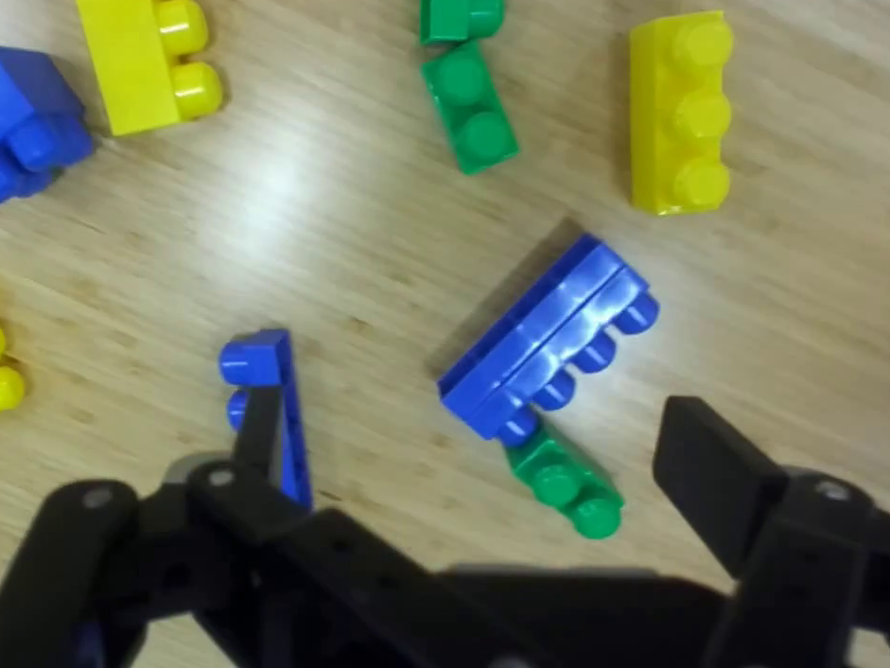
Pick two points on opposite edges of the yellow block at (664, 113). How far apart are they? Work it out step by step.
True span ≈ 5.1 cm
Edges: (628, 113), (731, 113)
Apparent span = 731 - 628 = 103 px
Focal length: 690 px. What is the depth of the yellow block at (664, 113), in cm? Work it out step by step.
Depth = focal length × true span / apparent span = 690 × 5.1 / 103 = 34.2 cm
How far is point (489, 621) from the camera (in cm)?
7.5
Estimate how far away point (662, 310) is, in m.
0.41
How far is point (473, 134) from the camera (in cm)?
34.9
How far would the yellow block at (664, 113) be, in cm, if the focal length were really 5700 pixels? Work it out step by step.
Depth = focal length × true span / apparent span = 5700 × 5.1 / 103 = 282.2 cm
